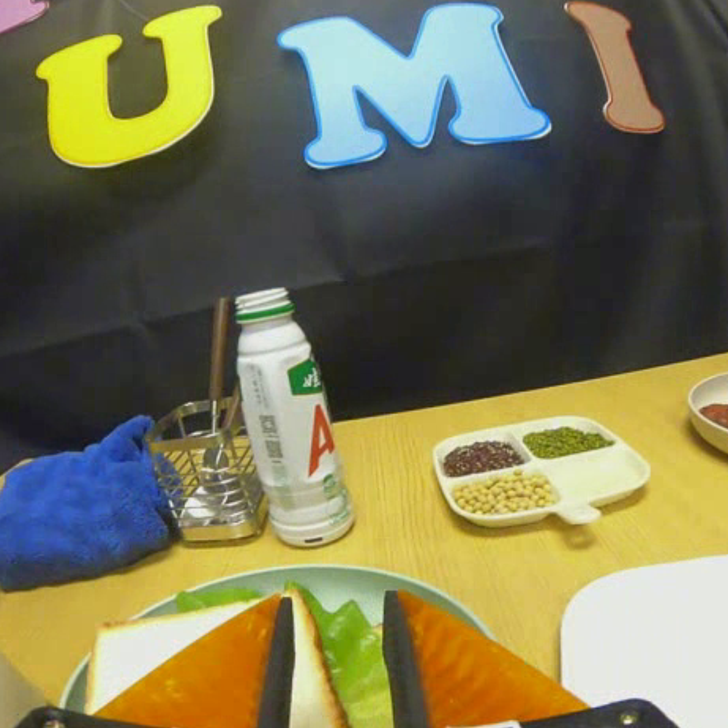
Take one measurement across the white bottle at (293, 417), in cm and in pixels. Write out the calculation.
Physical size: about 5.5 cm
Opposite edges: (248, 428), (327, 410)
Size in pixels = sqrt((327 - 248)^2 + (428 - 410)^2) = 81 px
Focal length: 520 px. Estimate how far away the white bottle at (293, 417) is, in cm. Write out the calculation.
Depth = focal length * physical size / size in pixels = 520 * 5.5 / 81 = 35.3 cm
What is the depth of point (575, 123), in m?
0.59
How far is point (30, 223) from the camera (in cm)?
64.6
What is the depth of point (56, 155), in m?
0.62
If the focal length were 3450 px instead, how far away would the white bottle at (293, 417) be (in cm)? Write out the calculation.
Depth = focal length * physical size / size in pixels = 3450 * 5.5 / 81 = 234.3 cm
